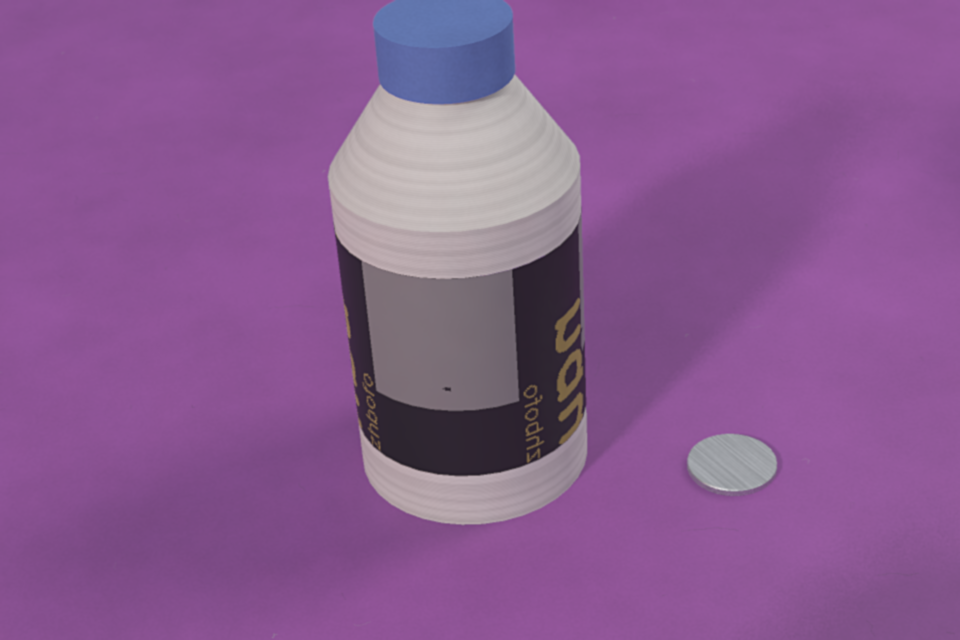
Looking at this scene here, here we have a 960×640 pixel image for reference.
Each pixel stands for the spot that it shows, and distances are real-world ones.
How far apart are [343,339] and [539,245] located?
118 mm

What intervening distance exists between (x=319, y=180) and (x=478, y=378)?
0.608 feet

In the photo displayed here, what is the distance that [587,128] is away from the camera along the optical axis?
558 millimetres

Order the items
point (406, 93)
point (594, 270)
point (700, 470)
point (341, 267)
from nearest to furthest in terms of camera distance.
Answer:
1. point (406, 93)
2. point (341, 267)
3. point (700, 470)
4. point (594, 270)

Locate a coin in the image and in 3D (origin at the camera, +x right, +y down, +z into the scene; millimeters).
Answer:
[732, 465], at (62, 36, 405)

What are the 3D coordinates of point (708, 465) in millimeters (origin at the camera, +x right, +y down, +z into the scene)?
(56, 36, 405)

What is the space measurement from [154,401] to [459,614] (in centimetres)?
11.9

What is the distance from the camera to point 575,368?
389 mm

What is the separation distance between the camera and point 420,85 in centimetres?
34.5

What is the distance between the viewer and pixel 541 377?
378mm

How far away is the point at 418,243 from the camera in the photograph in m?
0.352

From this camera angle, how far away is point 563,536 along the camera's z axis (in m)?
0.390

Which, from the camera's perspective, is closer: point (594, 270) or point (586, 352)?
point (586, 352)

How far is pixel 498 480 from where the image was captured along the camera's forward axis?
1.275 ft

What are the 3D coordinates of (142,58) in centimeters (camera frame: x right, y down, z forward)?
(-12.8, -9.9, 62.4)

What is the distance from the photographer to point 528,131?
35.6 centimetres

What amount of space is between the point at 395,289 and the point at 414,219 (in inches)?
0.75

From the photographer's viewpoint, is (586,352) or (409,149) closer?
(409,149)
